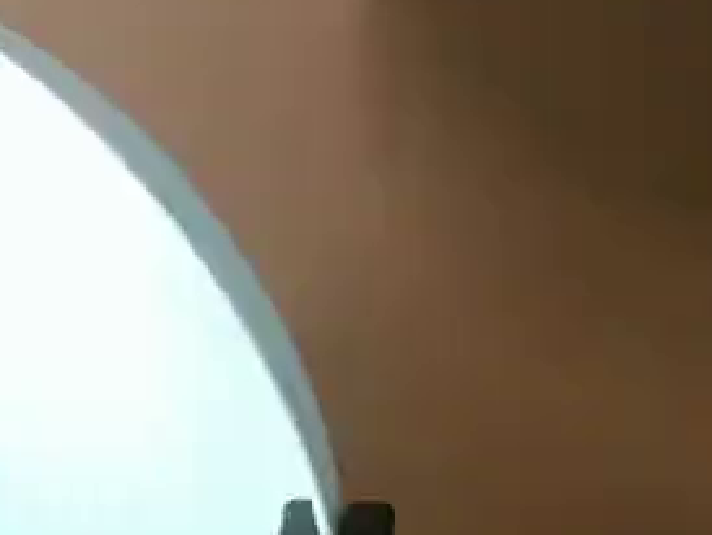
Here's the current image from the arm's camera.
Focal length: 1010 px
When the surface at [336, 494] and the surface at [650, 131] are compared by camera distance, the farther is the surface at [650, 131].
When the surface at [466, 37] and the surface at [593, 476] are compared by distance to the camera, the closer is the surface at [466, 37].
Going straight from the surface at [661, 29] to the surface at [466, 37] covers five centimetres.
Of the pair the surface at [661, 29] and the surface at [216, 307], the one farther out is the surface at [661, 29].
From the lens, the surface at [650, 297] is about thirty-one centimetres away.
